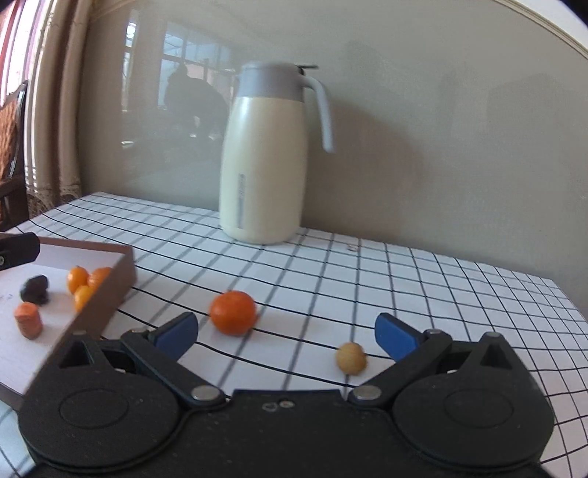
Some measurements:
Input: how wide would u say the orange is
(in centimeters) Digits only.
Output: 4.3
Input: How distant is the tray at x=117, y=283 from the jug at x=262, y=165? (in centimeters) Digits only.
Output: 24.2
Input: The jug vs the orange, which is nearer the lens?
Output: orange
